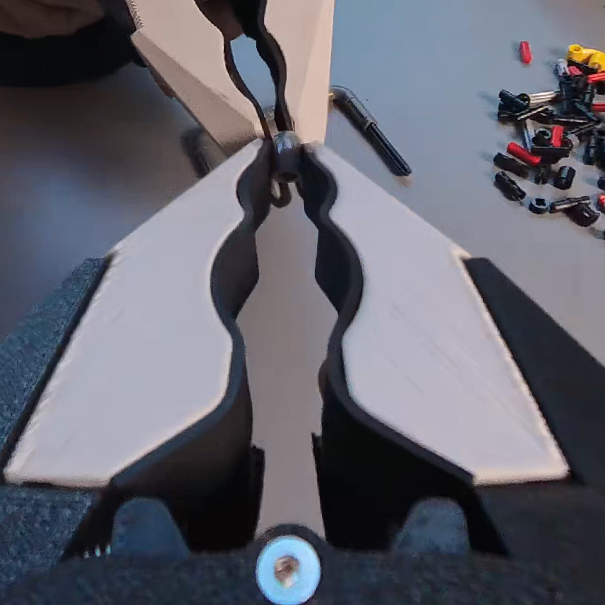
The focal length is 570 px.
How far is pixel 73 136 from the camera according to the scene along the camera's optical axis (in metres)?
0.284

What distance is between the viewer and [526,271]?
23.0 cm

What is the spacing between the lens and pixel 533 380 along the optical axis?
0.078 metres

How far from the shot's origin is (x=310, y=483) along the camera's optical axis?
19.5cm

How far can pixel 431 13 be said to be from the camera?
32.5 centimetres

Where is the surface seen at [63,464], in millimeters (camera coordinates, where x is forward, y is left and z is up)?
(68, 27, -17)

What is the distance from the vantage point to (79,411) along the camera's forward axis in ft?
0.240

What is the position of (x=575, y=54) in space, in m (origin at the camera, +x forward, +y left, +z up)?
(0.287, -0.146, 0.134)

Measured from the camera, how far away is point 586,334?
0.215 m

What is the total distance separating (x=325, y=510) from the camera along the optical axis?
0.190 metres

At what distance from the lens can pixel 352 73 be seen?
299mm

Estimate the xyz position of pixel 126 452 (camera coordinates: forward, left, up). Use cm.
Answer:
(6.9, 2.0, -1.6)

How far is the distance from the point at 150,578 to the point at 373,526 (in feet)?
0.465
